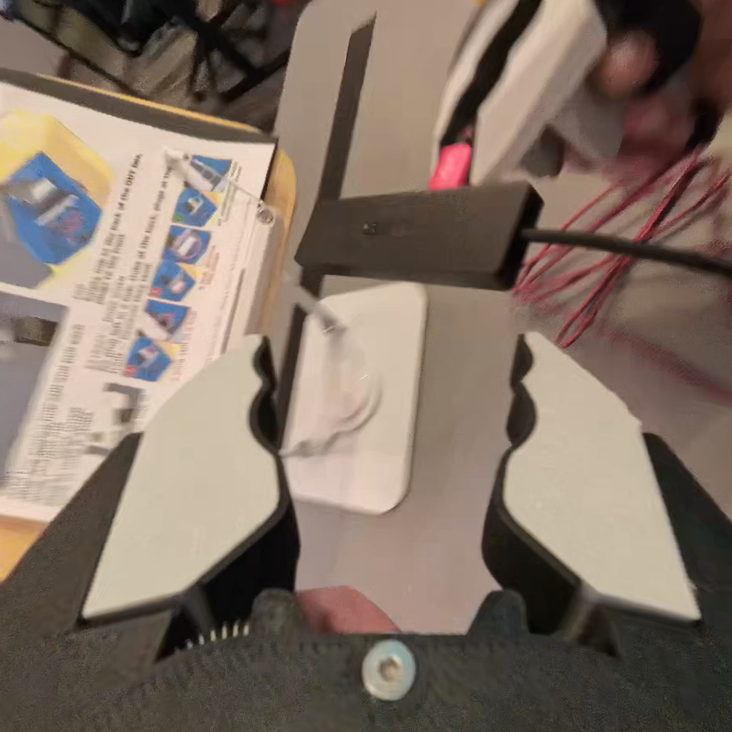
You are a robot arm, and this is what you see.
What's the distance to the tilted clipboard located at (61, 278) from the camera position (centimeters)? It's 30.9cm away.
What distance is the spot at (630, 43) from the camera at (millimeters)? Somewhere near 139mm.
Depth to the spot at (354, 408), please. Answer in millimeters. The depth is 436mm.
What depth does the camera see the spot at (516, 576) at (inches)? I'd say 2.7in.
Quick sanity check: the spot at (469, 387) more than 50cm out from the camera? no
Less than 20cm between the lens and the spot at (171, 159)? no
